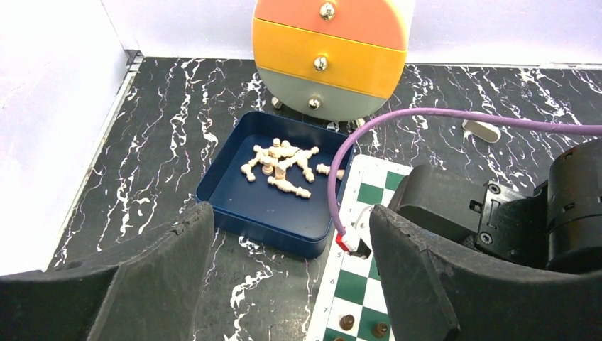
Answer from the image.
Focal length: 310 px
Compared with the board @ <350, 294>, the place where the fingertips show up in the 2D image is higher.
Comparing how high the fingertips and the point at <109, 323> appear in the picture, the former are higher.
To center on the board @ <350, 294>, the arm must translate right.
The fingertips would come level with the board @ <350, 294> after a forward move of 0.048 m.
